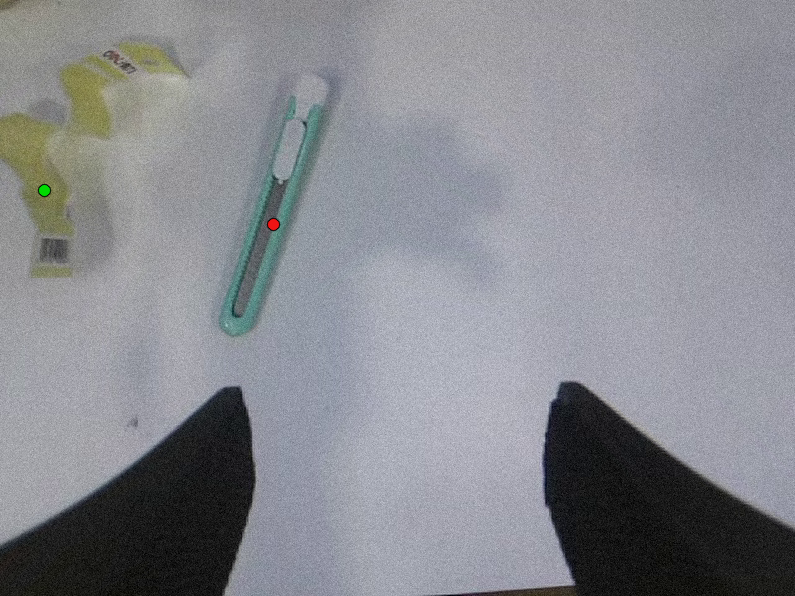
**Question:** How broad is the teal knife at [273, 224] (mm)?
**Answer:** Around 18 mm across.

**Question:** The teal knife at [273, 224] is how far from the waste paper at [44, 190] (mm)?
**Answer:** roughly 102 mm

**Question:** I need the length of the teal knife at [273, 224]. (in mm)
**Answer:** Looks like 126 mm.

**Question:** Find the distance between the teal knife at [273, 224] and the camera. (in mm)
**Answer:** Its depth is about 284 mm.

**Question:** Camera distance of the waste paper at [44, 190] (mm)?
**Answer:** About 277 mm from the camera.

